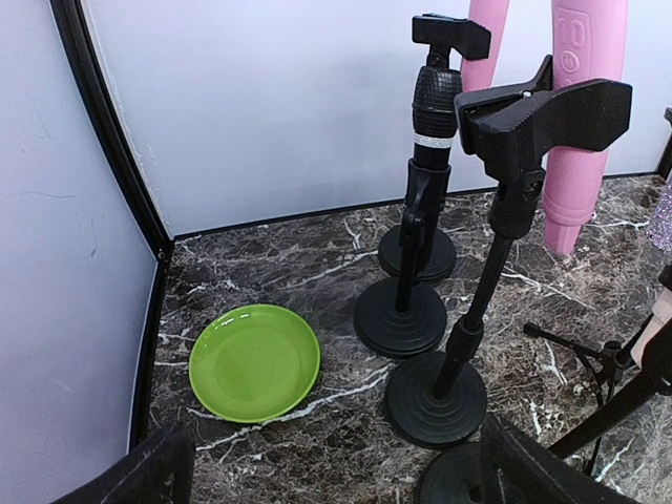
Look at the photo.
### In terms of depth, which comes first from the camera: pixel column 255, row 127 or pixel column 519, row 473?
Pretty sure it's pixel column 519, row 473.

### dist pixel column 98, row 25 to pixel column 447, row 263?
That's roughly 57.1 cm.

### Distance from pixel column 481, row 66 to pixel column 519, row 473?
Approximately 31.1 cm.

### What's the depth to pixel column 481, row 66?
Somewhere near 26.9 cm.

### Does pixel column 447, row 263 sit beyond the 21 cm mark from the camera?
yes

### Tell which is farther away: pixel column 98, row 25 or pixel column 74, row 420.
Probably pixel column 98, row 25.

